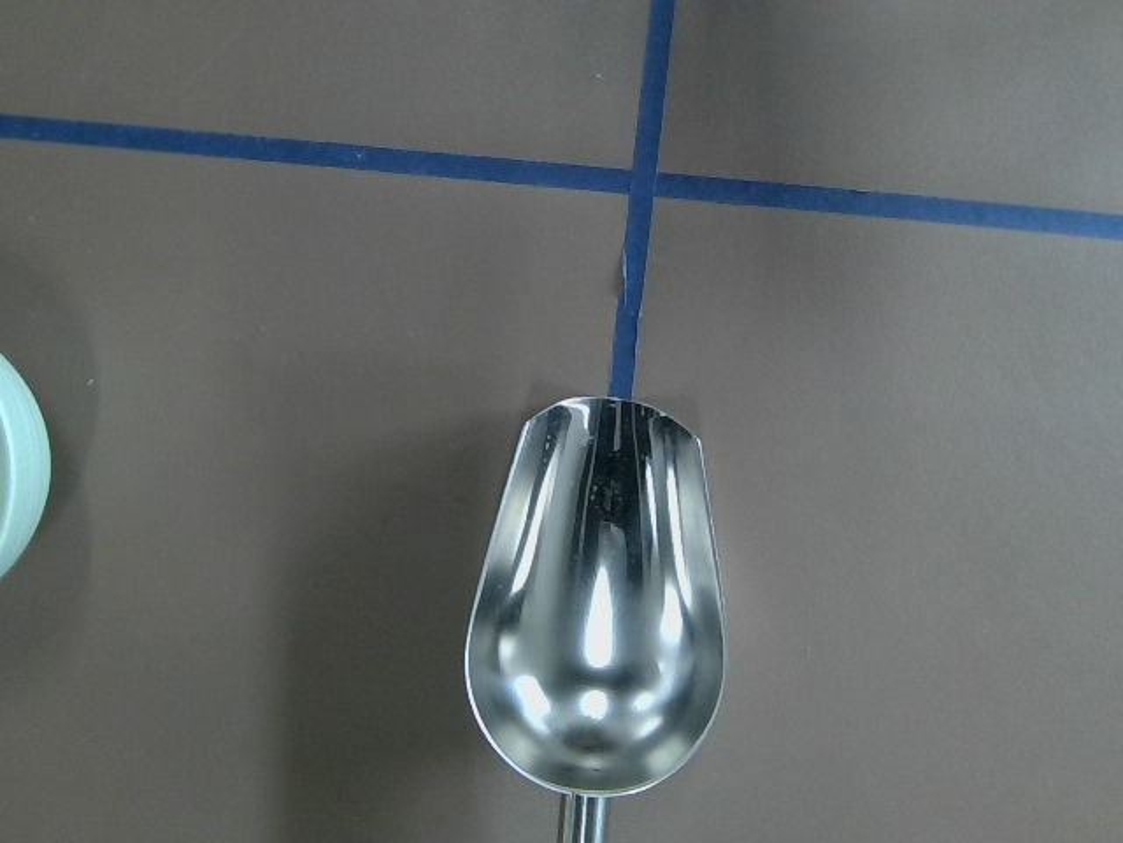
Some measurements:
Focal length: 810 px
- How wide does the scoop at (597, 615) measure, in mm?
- About 94 millimeters, judging by the image.
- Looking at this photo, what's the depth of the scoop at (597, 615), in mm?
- It's roughly 311 millimeters from the lens.
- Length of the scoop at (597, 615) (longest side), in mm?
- Looks like 148 millimeters.
